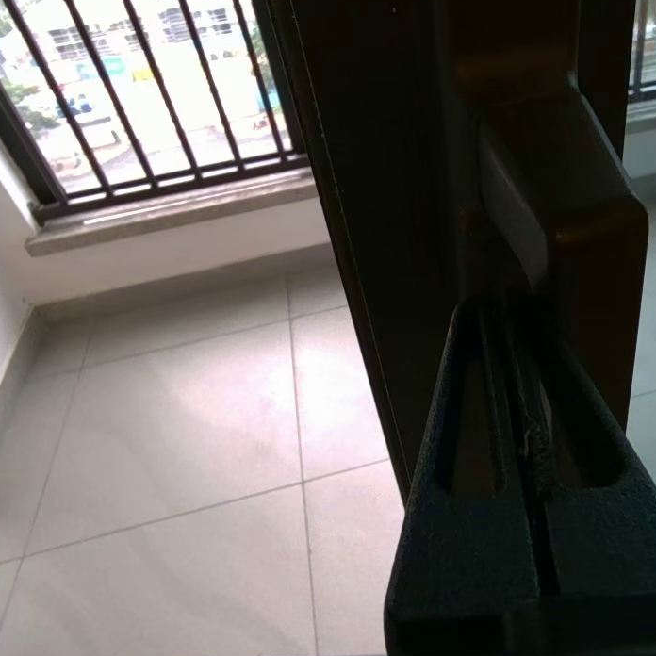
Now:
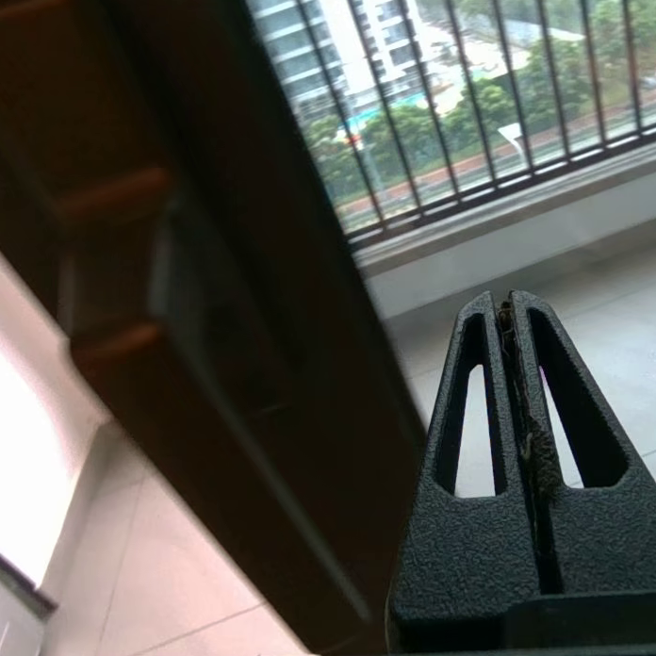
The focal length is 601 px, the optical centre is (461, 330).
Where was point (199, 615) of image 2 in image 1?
[140, 512]
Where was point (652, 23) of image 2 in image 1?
out of view
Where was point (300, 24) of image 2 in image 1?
out of view
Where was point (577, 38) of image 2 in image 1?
out of view
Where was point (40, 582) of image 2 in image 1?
out of view
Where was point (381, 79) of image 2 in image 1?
out of view
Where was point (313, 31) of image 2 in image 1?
out of view
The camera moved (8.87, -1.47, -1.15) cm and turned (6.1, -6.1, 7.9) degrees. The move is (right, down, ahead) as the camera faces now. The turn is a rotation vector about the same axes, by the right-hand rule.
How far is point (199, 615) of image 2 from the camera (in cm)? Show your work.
Match in image 1: (140, 512)
Lens distortion: small
With the camera's turn undone = (140, 512) rotated by (-6.1, 6.1, -7.9) degrees = (238, 612)
Disparity in x = 238 - 199 = 39 px
Pixels from centre = 238 - 461 = -223 px
Depth = (focal length * move right - pixels from centre * move ahead) / disparity = (601 * 8.87 - (-223) * (-1.15)) / 39 = (5330.87 - 256.45) / 39 = 5074.42 / 39 = 130.1 cm
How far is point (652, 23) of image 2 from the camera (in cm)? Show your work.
Match in image 1: out of view, so can't triangulate
Depth by eye ~ 178.2 cm
